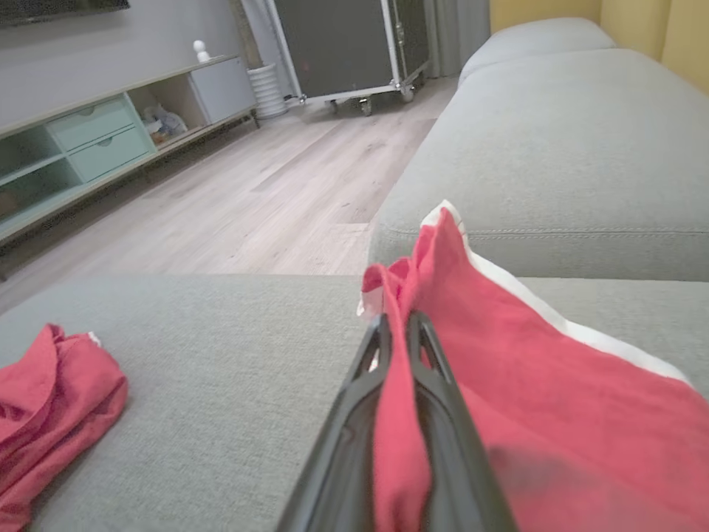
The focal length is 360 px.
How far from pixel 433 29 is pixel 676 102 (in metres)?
2.85

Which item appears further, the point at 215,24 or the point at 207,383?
the point at 215,24

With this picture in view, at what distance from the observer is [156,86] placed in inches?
96.32

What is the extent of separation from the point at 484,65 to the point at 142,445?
1.51 metres

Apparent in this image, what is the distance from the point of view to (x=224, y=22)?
9.831 feet

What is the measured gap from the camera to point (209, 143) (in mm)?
2853

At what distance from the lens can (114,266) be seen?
144.4cm

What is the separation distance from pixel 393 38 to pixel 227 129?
1.55m

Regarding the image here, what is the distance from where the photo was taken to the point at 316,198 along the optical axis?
1.51 m

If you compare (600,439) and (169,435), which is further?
(169,435)

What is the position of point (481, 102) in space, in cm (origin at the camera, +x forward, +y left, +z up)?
(78.6, -27.3, 35.2)

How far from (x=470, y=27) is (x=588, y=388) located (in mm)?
3398

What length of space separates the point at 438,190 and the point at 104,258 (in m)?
1.50

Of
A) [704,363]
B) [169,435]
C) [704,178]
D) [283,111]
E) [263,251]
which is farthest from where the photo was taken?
[283,111]

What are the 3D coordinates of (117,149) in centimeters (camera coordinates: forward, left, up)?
(198.0, 118.0, 57.6)

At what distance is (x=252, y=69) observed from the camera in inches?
113.57

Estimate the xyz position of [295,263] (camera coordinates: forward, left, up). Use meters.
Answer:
(1.133, 0.178, 0.006)

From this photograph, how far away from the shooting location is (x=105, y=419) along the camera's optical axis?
245mm

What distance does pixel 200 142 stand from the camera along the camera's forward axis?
2935 mm

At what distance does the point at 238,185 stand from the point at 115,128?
0.69 meters

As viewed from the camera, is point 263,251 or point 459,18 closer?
point 263,251

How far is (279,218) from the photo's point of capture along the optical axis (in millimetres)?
1449

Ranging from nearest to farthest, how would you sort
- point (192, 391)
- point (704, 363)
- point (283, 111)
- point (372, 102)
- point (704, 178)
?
point (704, 363), point (192, 391), point (704, 178), point (372, 102), point (283, 111)
